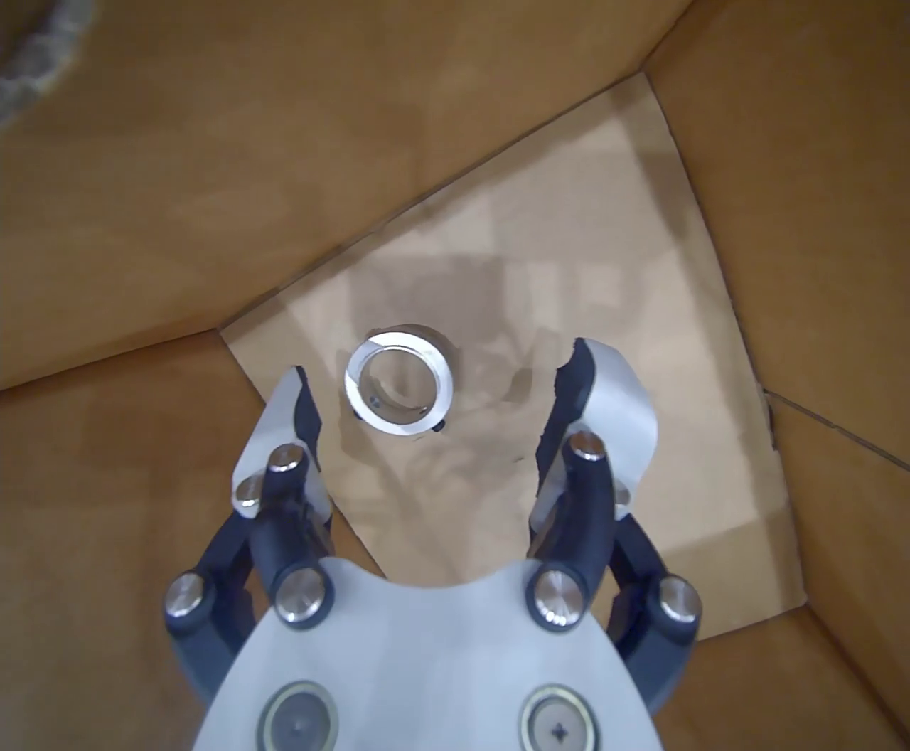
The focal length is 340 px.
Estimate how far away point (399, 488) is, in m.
0.179
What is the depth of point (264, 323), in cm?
16.4
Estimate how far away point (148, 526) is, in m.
0.107
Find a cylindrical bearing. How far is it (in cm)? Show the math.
Position in the image: (374, 405)
Edge pixels: (344, 380), (453, 380)
Size in the image = 453 - 344 = 109 px
Real size ~ 4.8 cm
Depth = focal length * real size / size in the image = 340 * 4.8 / 109 = 15.0 cm
